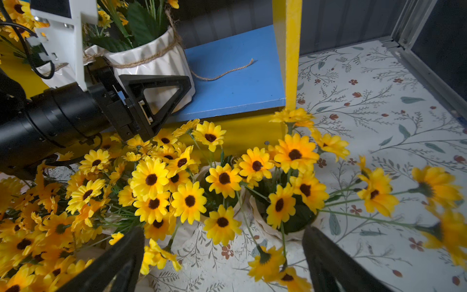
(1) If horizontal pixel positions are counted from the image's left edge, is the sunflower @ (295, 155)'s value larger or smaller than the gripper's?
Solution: larger
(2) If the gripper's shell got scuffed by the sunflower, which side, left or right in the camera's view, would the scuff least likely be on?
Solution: left
